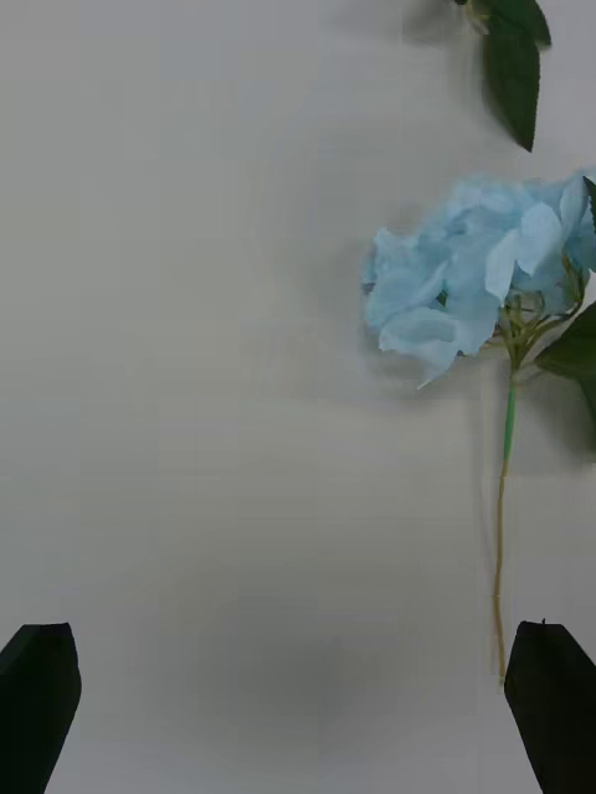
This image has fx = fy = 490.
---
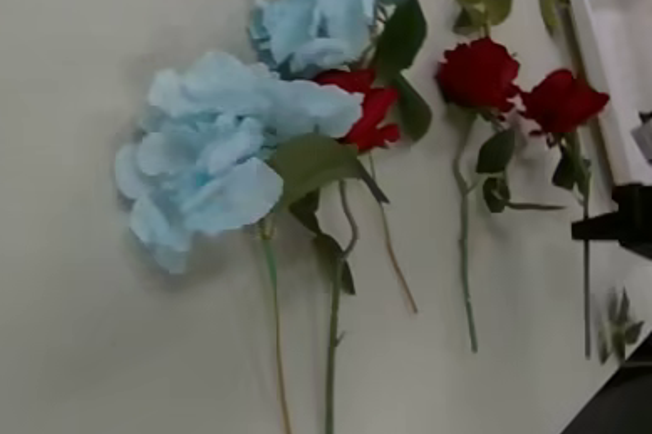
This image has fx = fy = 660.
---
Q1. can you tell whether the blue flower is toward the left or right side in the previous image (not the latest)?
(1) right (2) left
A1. (1) right

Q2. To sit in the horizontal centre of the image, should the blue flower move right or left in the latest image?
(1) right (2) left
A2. (1) right

